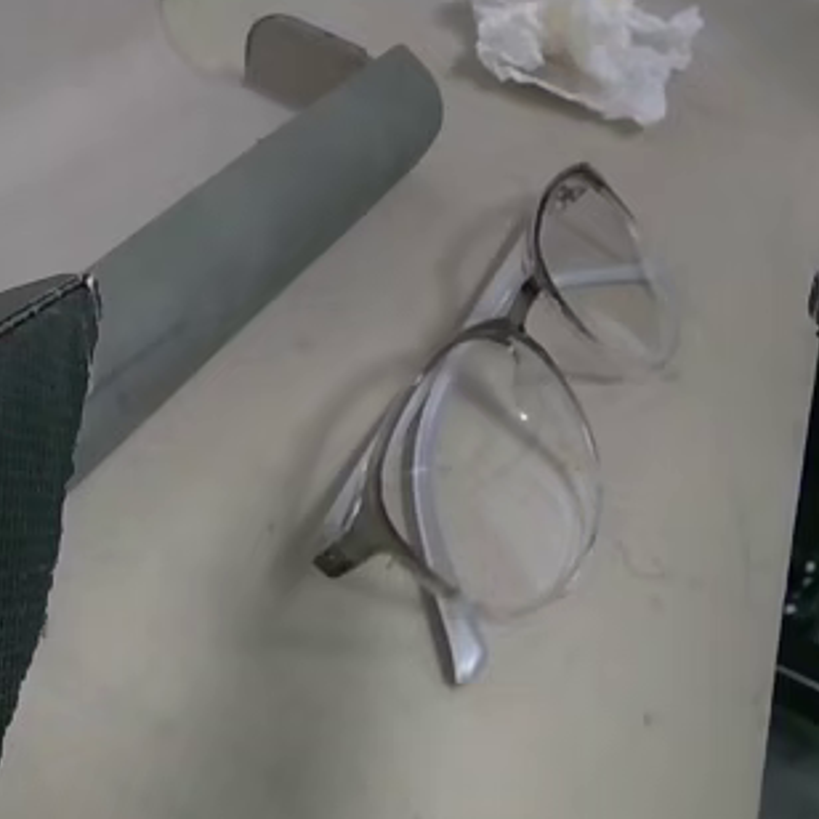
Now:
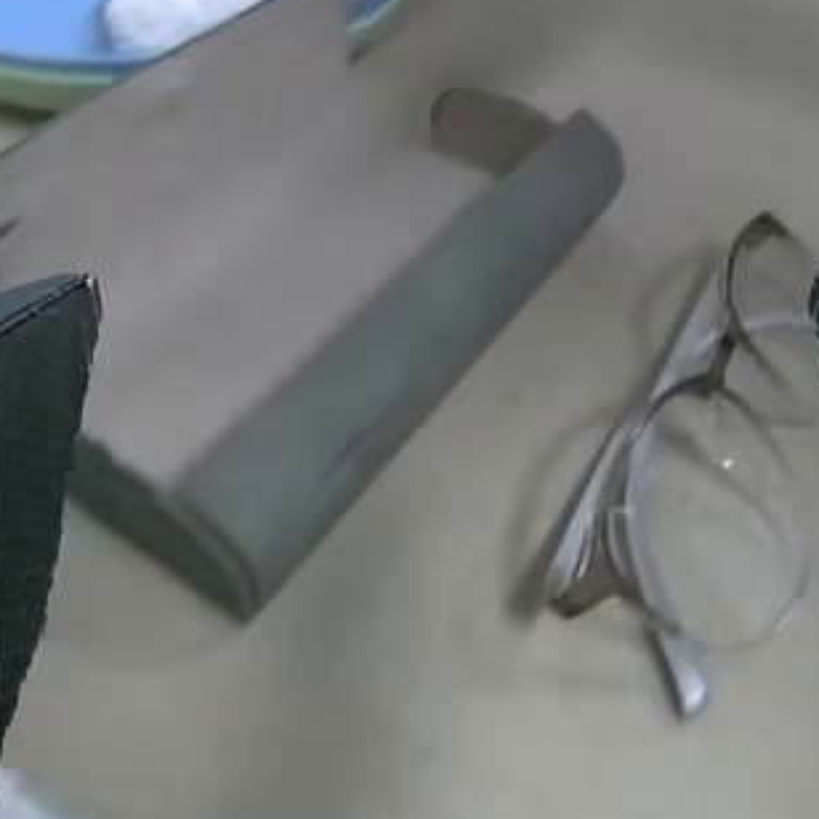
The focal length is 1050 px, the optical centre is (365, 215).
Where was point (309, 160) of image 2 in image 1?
[107, 87]
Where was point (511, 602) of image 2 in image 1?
[276, 560]
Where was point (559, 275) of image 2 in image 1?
[367, 219]
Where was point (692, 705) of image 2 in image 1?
[466, 673]
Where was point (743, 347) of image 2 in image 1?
[549, 297]
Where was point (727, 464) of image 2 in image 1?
[524, 417]
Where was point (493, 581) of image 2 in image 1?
[258, 536]
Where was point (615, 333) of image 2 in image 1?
[420, 281]
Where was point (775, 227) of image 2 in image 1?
[593, 180]
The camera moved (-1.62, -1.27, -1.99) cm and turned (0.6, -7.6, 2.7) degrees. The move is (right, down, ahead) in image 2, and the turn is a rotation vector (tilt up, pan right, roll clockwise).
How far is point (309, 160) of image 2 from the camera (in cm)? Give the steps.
Match in image 1: (107, 87)
Lens distortion: small
With the camera's turn undone = (107, 87) rotated by (-0.6, 7.6, -2.7) degrees = (246, 110)
Shift in x = 246 − 309 = -63 px
Pixels from centre = 246 − 365 = -119 px
Depth = (focal length × move right − pixels from centre × move ahead) ÷ shift = (1050 × (-1.62) − (-119) × (-1.99)) ÷ (-63) = (-1701 − 236.81) ÷ (-63) = -1937.81 ÷ (-63) = 30.8 cm
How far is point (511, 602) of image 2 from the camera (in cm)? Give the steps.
Match in image 1: (276, 560)
Lens distortion: small
With the camera's turn undone = (276, 560) rotated by (-0.6, 7.6, -2.7) degrees = (432, 572)
Shift in x = 432 − 511 = -79 px
Pixels from centre = 432 − 365 = 67 px
Depth = (focal length × move right − pixels from centre × move ahead) ÷ shift = (1050 × (-1.62) − 67 × (-1.99)) ÷ (-79) = (-1701 − (-133.33)) ÷ (-79) = -1567.67 ÷ (-79) = 19.8 cm
